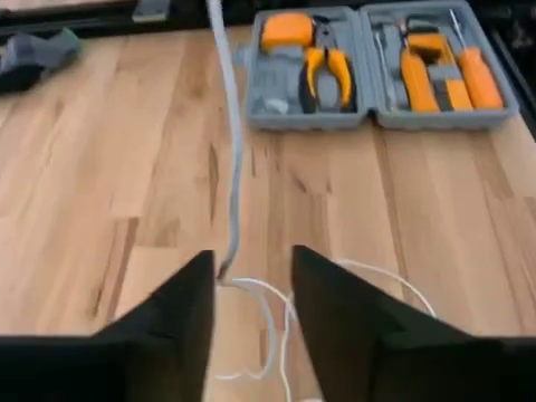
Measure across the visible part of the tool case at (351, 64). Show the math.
Physical size ≈ 26.1 cm
Edges: (243, 64), (499, 64)
Size in pixels = 499 − 243 = 256 px
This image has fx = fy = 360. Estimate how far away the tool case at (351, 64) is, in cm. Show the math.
Distance = focal length × physical size ÷ size in pixels = 360 × 26.1 ÷ 256 = 36.7 cm
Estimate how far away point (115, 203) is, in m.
0.36
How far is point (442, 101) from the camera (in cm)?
35.4
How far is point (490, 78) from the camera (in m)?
0.35
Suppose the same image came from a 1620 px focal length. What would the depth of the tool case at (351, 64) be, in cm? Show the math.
Distance = focal length × physical size ÷ size in pixels = 1620 × 26.1 ÷ 256 = 165.2 cm
